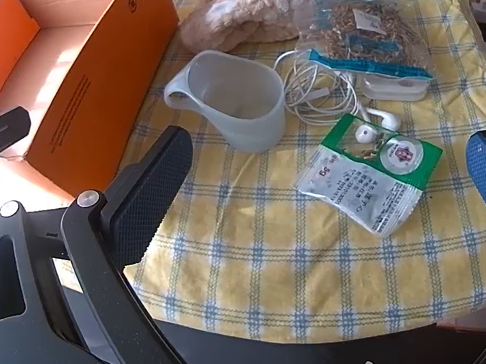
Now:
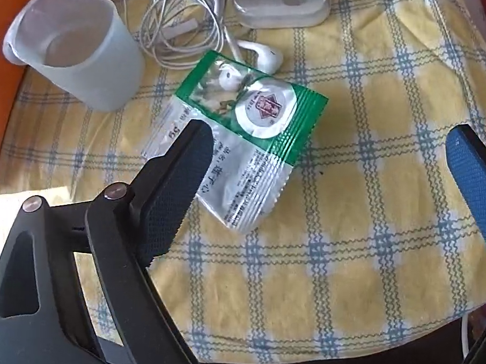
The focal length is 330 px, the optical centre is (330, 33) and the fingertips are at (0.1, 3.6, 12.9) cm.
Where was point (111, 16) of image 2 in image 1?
[279, 83]
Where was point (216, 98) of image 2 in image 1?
[357, 148]
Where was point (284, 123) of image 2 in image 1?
[415, 164]
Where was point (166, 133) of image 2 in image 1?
[317, 172]
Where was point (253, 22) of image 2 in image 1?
[375, 95]
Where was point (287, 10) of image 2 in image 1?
[401, 89]
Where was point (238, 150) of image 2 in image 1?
[383, 182]
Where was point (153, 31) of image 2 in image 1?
[298, 94]
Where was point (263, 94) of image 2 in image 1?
[399, 146]
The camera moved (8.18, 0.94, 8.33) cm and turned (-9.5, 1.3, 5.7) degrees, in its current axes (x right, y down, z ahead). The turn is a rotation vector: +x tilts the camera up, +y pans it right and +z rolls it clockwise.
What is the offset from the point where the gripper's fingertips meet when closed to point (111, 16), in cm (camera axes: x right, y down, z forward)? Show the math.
In image 1: (279, 83)
Lens distortion: too large to triangulate
Estimated depth ≈ 16.6 cm
Right of the camera ≈ -13.1 cm
Down from the camera ≈ -1.0 cm
From the fingertips = (right, down, depth) − fingertips = (-13.1, -1.0, 16.6) − (0.1, 3.6, 12.9) = (-13.2, -4.6, 3.7) cm
Between the fingers? no
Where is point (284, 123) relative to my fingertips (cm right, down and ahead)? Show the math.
In image 1: (415, 164)
Lens distortion: too large to triangulate
Estimated depth ≈ 14.2 cm
Right of the camera ≈ -2.1 cm
Down from the camera ≈ 4.0 cm
From the fingertips = (right, down, depth) − fingertips = (-2.1, 4.0, 14.2) − (0.1, 3.6, 12.9) = (-2.2, 0.4, 1.3) cm
Between the fingers? maybe
